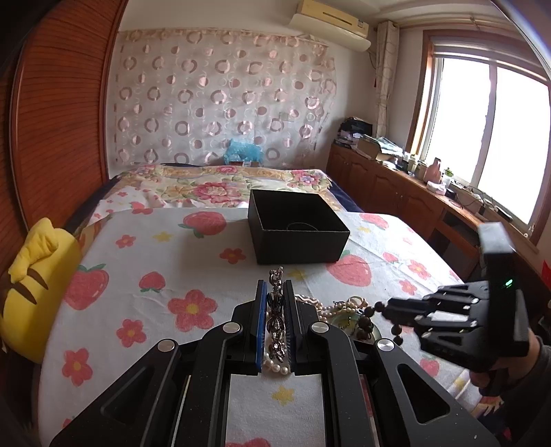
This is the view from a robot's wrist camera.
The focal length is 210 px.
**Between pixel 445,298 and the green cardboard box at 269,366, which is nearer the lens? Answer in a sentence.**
I don't see a green cardboard box.

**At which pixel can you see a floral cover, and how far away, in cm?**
213,185, 120 cm

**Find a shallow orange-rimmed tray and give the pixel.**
This image doesn't seem to have a shallow orange-rimmed tray in it.

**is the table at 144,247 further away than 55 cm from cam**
Nope.

